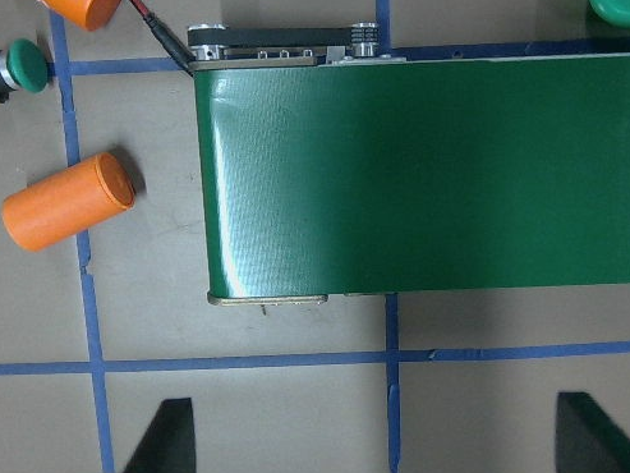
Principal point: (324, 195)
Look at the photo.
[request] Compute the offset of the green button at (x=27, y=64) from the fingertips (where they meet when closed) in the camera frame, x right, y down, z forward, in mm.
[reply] (-222, -150, 258)
